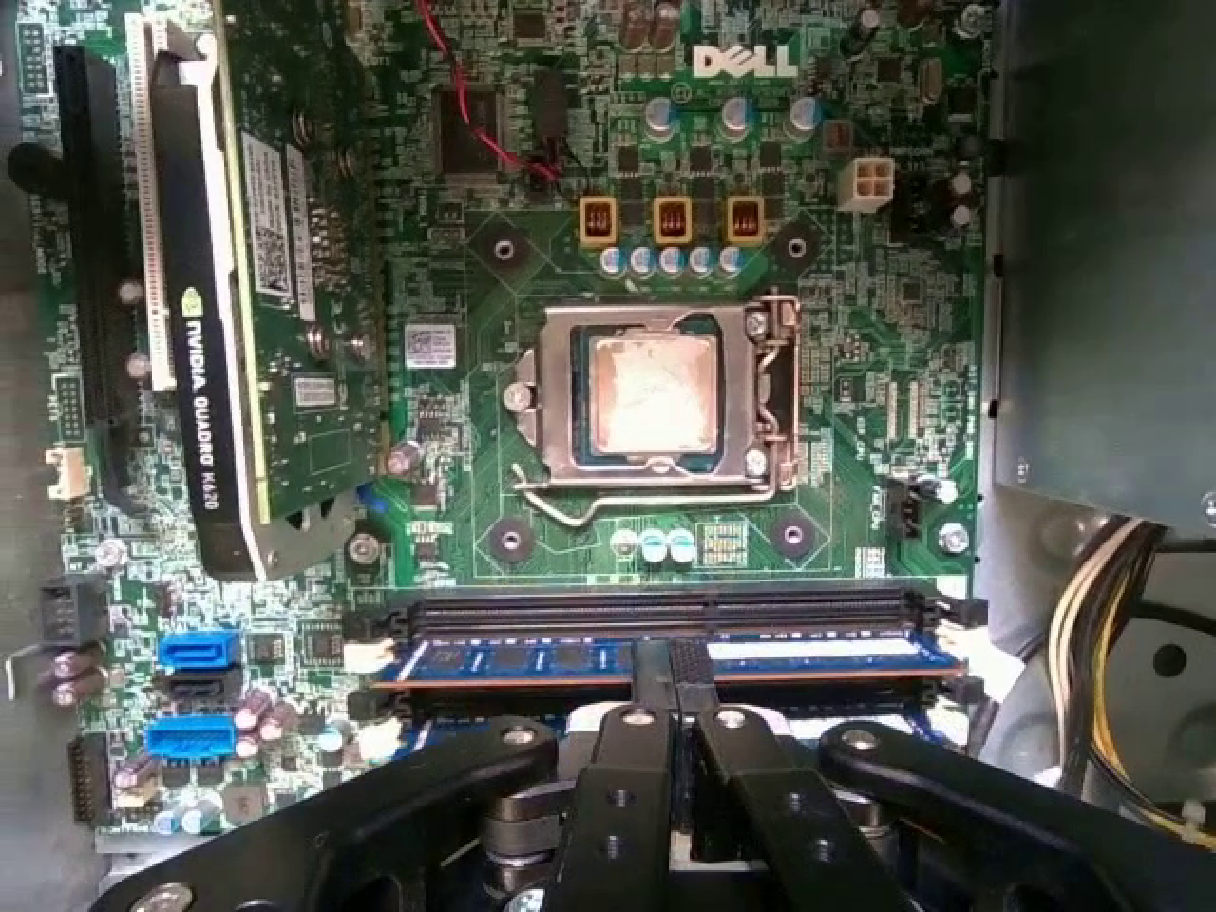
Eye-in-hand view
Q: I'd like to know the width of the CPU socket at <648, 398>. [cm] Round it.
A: It measures about 5 cm.
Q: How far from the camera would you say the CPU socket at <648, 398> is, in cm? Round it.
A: I'd say 19 cm.
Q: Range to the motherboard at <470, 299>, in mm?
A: Close to 193 mm.
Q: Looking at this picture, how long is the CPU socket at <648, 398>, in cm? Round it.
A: I'd guess 7 cm.
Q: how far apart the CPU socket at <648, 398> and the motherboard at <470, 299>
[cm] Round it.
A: Best guess: 5 cm.
